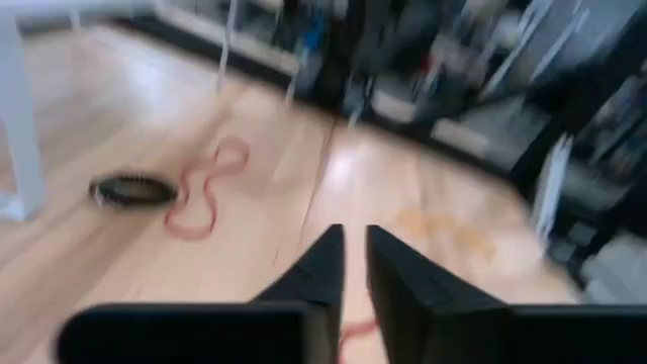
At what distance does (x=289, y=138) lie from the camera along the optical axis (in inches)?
16.62

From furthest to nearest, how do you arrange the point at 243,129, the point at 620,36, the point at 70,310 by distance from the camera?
the point at 620,36 > the point at 243,129 > the point at 70,310

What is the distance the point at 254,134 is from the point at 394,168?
200mm

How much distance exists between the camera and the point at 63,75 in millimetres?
351

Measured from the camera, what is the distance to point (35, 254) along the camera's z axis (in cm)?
19.8

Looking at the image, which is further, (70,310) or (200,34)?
(200,34)

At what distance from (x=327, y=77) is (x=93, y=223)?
0.394 m

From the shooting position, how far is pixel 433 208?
41.7cm

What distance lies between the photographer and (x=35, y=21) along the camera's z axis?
40.9 cm

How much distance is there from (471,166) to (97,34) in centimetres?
60.6

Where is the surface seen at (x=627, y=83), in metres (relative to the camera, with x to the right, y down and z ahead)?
(0.417, -0.141, 0.450)

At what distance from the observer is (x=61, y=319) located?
0.176 metres

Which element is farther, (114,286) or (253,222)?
(253,222)

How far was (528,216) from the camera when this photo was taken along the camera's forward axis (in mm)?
507

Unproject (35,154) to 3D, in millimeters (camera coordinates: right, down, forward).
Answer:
(-172, -18, 192)

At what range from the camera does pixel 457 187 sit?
49.2 centimetres

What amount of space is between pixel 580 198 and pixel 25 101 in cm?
76.7
